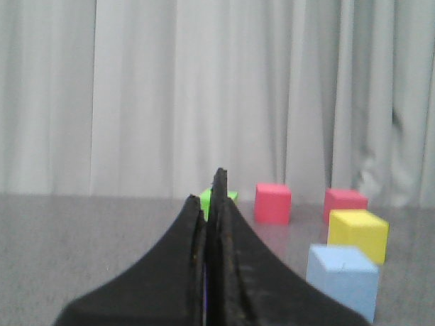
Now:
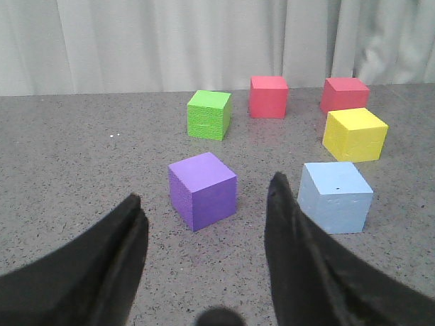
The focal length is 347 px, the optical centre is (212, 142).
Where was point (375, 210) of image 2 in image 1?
[384, 305]
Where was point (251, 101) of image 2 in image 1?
[257, 207]
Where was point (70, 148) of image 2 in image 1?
[80, 234]
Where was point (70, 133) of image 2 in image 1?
[81, 223]
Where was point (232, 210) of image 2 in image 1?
hidden
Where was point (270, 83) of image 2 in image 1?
[274, 189]
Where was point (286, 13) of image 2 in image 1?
[287, 135]
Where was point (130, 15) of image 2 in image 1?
[152, 128]
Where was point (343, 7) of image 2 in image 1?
[336, 133]
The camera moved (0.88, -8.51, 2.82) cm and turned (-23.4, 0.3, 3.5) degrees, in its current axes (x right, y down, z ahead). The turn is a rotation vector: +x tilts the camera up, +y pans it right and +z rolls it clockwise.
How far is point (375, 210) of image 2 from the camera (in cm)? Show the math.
In image 1: (384, 305)
Lens distortion: small
Without the rotation = (384, 305) rotated by (23.4, -0.3, -3.5) degrees = (371, 143)
Shift in y = 143 - 210 = -67 px
Pixels from centre = 143 - 142 = 1 px
Depth = (focal length * move down - pixels from centre * move ahead) / shift = (347 * (-8.51) - 1 * 2.82) / (-67) = (-2952.97 - 2.82) / (-67) = -2955.79 / (-67) = 44.1 cm
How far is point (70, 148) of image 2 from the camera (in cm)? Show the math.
In image 1: (80, 234)
Lens distortion: small
Without the rotation = (80, 234) rotated by (23.4, -0.3, -3.5) degrees = (83, 98)
Shift in y = 98 - 148 = -50 px
Pixels from centre = 98 - 142 = -44 px
Depth = (focal length * move down - pixels from centre * move ahead) / shift = (347 * (-8.51) - (-44) * 2.82) / (-50) = (-2952.97 - (-124.08)) / (-50) = -2828.89 / (-50) = 56.6 cm
